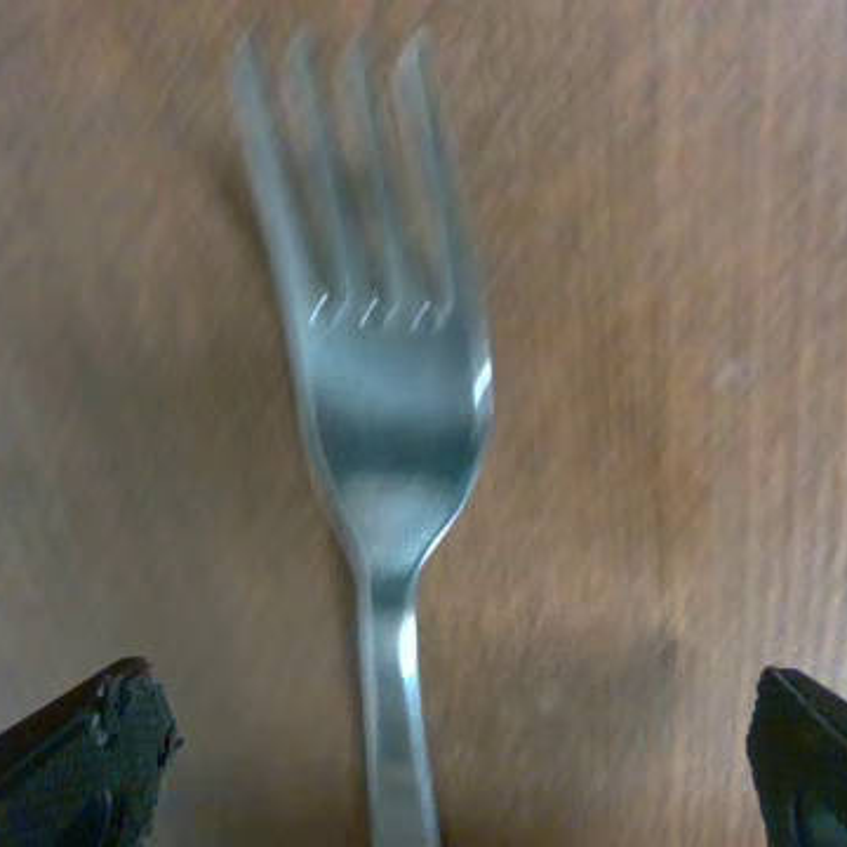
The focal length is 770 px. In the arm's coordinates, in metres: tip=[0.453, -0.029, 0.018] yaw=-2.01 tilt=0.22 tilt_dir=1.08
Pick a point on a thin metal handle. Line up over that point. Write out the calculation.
Thin metal handle: at (398, 779)
Where the gripper would land: (486, 584)
Offset right in the image ≈ -0.015 m
Offset up in the image ≈ -0.046 m
Image right, in the arm's axes = (cos(yaw), sin(yaw)) = (cos(-2.01), sin(-2.01)) = (-0.425, -0.905)
Image up, in the arm's axes = (-sin(yaw), cos(yaw)) = (0.905, -0.425)
Move = offset right * image right + offset up * image up = -0.015 * (-0.425, -0.905) + (-0.046) * (0.905, -0.425) = (-0.035, 0.033) m
New position = tip + move = (0.453, -0.029) + (-0.035, 0.033) = (0.418, 0.004) m
Length of the move = sqrt((-0.035)^2 + 0.033^2) = 0.048 m
Lined up before the move (within 0.02 m)? 0.048 >= 0.02, so no
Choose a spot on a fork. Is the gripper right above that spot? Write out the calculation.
Fork: at (356, 203)
Where the gripper would land: (486, 584)
Offset right in the image ≈ -0.018 m
Offset up in the image ≈ 0.055 m
Image right, in the arm's axes = (cos(yaw), sin(yaw)) = (cos(-2.01), sin(-2.01)) = (-0.425, -0.905)
Image up, in the arm's axes = (-sin(yaw), cos(yaw)) = (0.905, -0.425)
Move = offset right * image right + offset up * image up = -0.018 * (-0.425, -0.905) + 0.055 * (0.905, -0.425) = (0.057, -0.007) m
New position = tip + move = (0.453, -0.029) + (0.057, -0.007) = (0.510, -0.036) m
Length of the move = sqrt(0.057^2 + (-0.007)^2) = 0.057 m
Lined up (within 0.02 m)? 0.057 >= 0.02, so no
